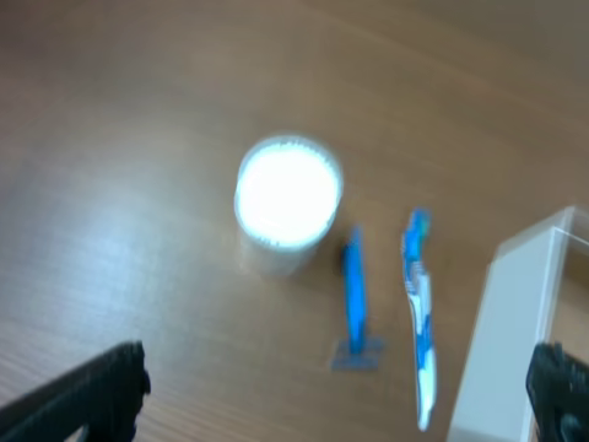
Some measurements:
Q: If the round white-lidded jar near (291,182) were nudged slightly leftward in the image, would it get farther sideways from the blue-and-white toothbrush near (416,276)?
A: yes
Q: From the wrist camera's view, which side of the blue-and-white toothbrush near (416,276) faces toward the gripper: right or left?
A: left
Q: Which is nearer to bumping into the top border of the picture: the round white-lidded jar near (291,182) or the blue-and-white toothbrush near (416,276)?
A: the round white-lidded jar
